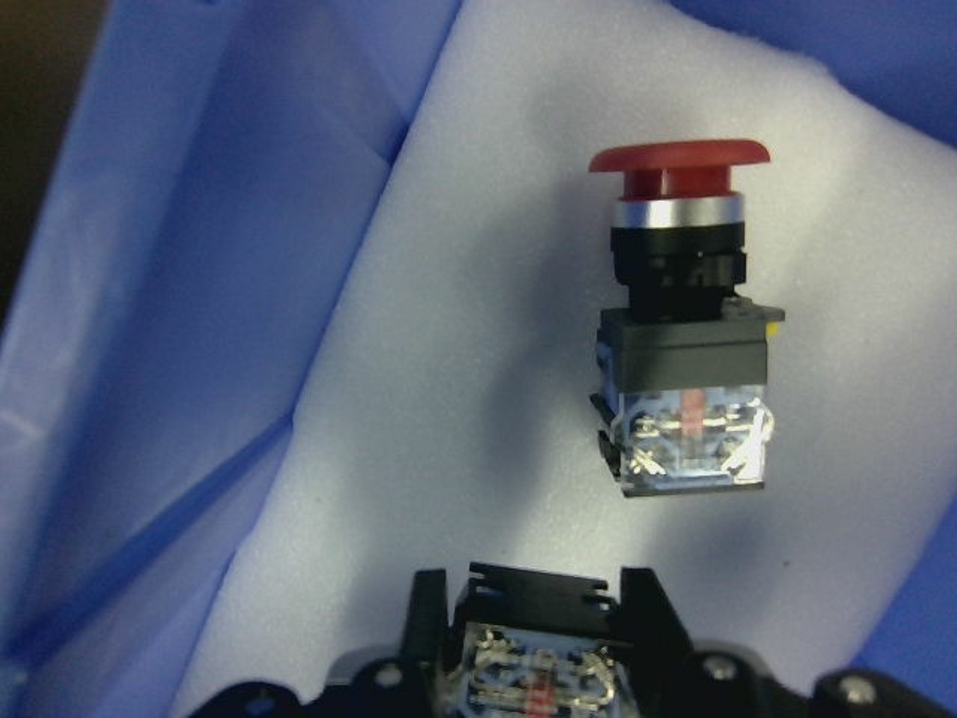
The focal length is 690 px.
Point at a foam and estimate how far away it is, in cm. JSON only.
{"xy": [443, 449], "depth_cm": 19.5}
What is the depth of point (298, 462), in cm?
19.6
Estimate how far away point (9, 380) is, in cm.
7.5
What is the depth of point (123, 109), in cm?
7.0
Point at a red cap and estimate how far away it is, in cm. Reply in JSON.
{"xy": [669, 171], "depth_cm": 15.1}
